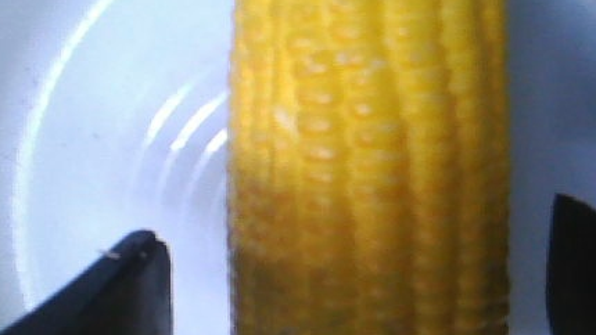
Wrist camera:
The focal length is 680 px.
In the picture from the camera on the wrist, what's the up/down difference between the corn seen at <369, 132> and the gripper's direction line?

3.2 centimetres up

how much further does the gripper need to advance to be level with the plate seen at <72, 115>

4.9 centimetres

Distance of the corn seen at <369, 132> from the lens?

9.6 centimetres

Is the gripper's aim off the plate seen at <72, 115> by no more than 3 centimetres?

No

